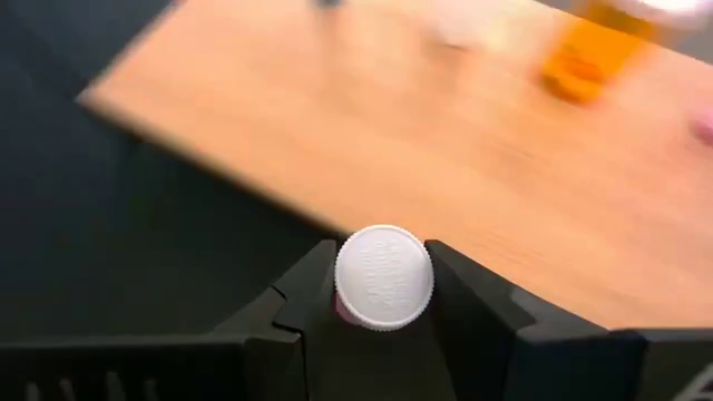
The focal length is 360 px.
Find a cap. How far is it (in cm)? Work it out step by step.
Position in the image: (384, 269)
Opposite edges: (384, 225), (384, 330)
Apparent size = 330 - 225 = 105 px
True size ≈ 2.7 cm
Distance from the camera = focal length × true size / apparent size = 360 × 2.7 / 105 = 9.3 cm
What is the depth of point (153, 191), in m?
0.23
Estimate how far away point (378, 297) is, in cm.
9.1
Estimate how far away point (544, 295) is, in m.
0.17
